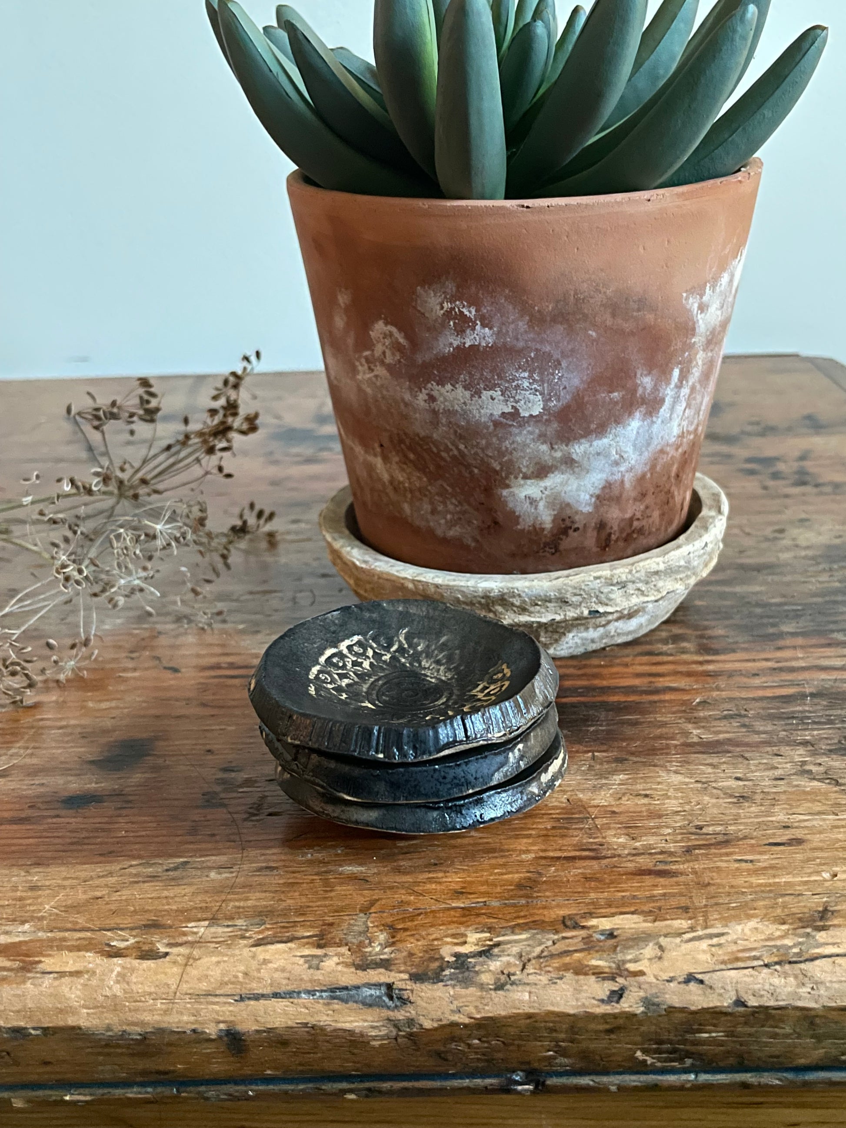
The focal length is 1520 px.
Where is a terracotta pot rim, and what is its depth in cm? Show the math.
Location: (535, 201)
Edge pixels: (291, 191), (758, 177)
Size in pixels = sqrt((758 - 291)^2 + (191 - 177)^2) = 467 px
True size: about 14.4 cm
Distance from the camera = focal length * true size / size in pixels = 1520 * 14.4 / 467 = 46.9 cm
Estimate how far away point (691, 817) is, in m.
0.456
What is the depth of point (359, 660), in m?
0.474
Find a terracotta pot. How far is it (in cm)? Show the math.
Location: (524, 363)
Edge pixels: (335, 407), (731, 313)
Size in pixels = sqrt((731 - 335)^2 + (407 - 313)^2) = 407 px
True size: about 13.3 cm
Distance from the camera = focal length * true size / size in pixels = 1520 * 13.3 / 407 = 49.7 cm
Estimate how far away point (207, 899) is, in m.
0.434
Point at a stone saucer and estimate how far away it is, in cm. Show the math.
Location: (547, 596)
Edge pixels: (341, 575), (696, 582)
Size in pixels = sqrt((696 - 341)^2 + (582 - 575)^2) = 355 px
True size: about 12.3 cm
Distance from the camera = focal length * true size / size in pixels = 1520 * 12.3 / 355 = 52.7 cm
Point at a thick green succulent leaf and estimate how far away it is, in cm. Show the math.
Location: (755, 113)
Edge pixels: (670, 186), (827, 28)
Size in pixels = sqrt((827 - 670)^2 + (186 - 28)^2) = 223 px
True size: about 7.0 cm
Distance from the camera = focal length * true size / size in pixels = 1520 * 7.0 / 223 = 47.7 cm
